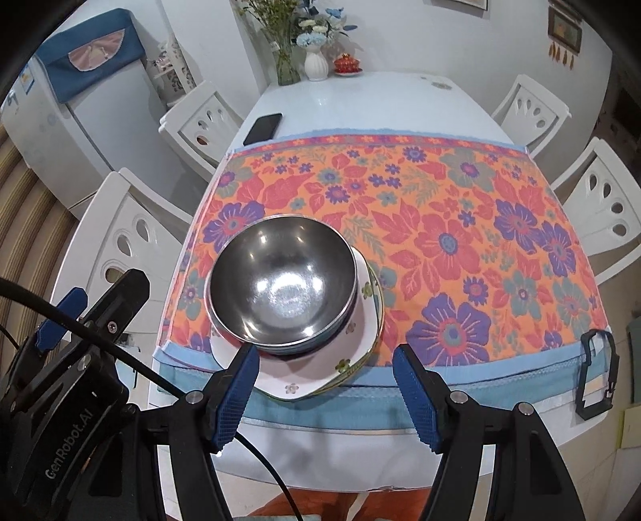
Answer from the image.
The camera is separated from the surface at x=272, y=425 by 25 cm.
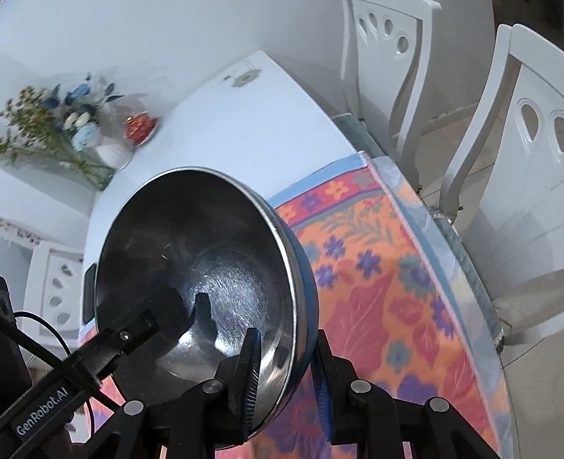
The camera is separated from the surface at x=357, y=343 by 23 cm.
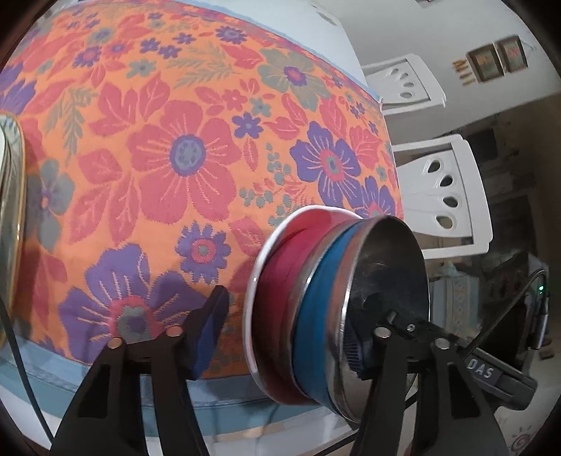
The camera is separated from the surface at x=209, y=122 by 17 cm.
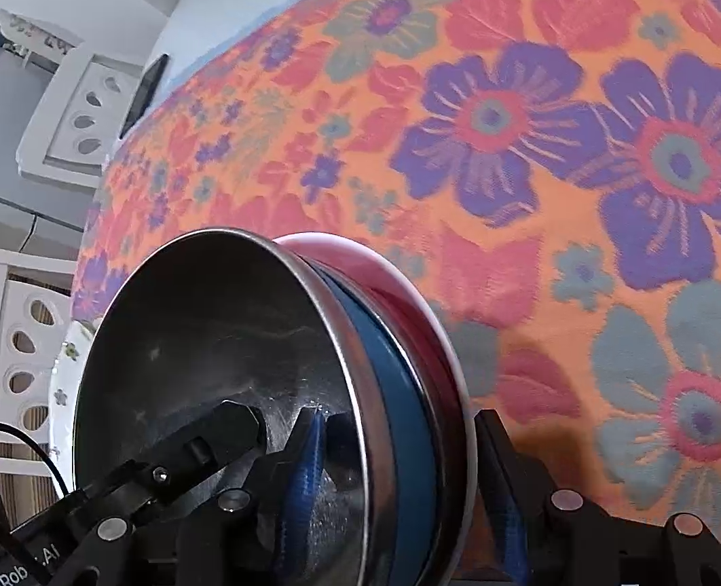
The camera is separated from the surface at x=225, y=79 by 38 cm.
